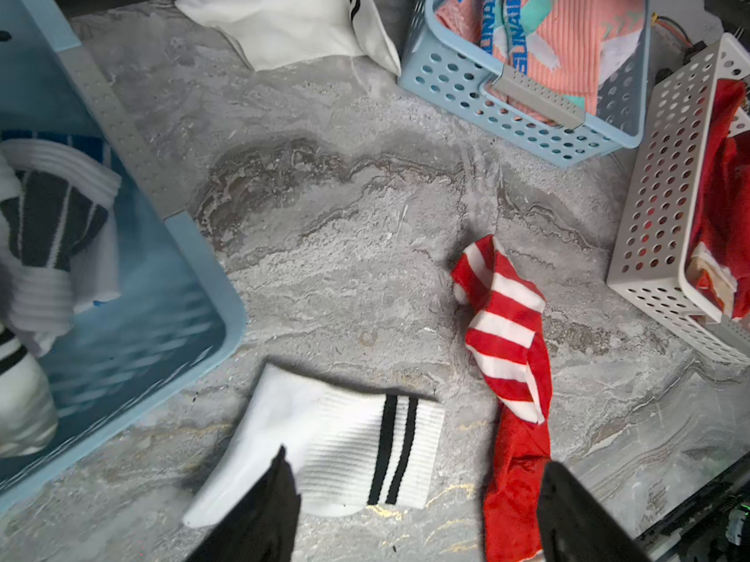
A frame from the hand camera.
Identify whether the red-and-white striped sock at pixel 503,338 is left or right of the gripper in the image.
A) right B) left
A)
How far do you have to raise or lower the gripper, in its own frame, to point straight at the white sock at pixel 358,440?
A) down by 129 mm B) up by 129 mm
A)
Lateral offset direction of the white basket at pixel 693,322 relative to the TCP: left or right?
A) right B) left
A)
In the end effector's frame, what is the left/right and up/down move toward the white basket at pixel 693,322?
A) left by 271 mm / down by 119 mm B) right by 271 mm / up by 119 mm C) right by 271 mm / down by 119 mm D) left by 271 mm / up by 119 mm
C)
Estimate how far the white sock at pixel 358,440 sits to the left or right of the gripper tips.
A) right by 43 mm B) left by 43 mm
B)
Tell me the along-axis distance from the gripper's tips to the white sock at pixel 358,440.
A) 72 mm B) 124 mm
B)
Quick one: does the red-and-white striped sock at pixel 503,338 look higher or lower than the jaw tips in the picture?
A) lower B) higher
B)
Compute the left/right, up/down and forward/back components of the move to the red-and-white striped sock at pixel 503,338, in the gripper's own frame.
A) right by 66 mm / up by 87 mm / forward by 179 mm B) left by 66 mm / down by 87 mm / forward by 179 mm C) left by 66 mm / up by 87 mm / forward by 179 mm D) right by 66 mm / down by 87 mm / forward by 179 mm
D)
